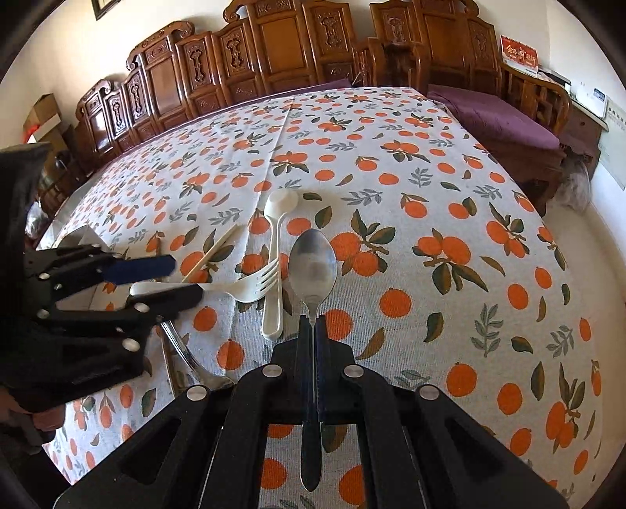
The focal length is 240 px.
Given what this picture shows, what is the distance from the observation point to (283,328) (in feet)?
0.504

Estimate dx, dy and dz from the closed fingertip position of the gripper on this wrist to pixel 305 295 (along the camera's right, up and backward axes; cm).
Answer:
(-0.4, 1.9, -0.7)

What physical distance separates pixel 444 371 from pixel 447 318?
3.5cm

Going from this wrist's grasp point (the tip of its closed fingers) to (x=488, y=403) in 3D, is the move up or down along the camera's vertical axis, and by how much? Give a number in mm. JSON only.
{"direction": "down", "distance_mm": 47}

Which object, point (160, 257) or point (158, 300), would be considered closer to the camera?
point (158, 300)

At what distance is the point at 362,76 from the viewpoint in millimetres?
718

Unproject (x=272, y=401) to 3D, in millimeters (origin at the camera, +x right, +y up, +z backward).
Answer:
(-13, -45, -69)

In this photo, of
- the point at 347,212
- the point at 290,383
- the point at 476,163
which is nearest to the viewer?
the point at 290,383

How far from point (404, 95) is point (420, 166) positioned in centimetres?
32.1

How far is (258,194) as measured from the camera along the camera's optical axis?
0.809 ft

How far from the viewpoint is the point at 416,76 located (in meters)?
0.484

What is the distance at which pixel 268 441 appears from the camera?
11.1 cm

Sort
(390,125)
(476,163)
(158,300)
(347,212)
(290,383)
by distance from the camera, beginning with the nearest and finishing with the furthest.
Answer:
1. (290,383)
2. (158,300)
3. (347,212)
4. (476,163)
5. (390,125)

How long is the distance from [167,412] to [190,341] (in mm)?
114

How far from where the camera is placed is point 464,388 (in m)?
0.107

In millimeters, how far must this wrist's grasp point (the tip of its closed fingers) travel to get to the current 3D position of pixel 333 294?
39

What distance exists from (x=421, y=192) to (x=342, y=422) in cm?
20.9

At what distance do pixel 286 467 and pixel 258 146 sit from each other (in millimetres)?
373

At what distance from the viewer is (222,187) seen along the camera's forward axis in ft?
0.889

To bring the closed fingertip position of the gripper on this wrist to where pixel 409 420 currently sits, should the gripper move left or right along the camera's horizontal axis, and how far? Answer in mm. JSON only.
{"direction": "right", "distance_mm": 32}

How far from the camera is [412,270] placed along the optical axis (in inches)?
6.35

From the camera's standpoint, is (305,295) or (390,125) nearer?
(305,295)

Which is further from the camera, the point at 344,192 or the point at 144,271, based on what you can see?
the point at 344,192

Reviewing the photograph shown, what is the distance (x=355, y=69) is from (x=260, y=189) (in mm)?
1073

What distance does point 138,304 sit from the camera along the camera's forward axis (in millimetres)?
106

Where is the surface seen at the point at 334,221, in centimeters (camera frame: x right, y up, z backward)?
(2.0, 3.6, -20.2)

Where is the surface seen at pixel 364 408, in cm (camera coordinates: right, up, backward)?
(1.6, -4.3, -6.2)
